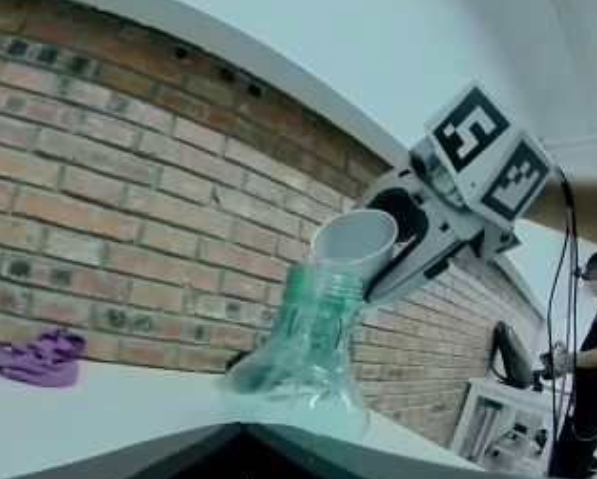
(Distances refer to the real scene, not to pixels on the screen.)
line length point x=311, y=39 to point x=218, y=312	25.2 inches
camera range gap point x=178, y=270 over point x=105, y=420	10.9 inches
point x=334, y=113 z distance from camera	28.0 inches
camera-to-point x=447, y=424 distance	54.5 inches
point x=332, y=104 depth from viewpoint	26.6 inches
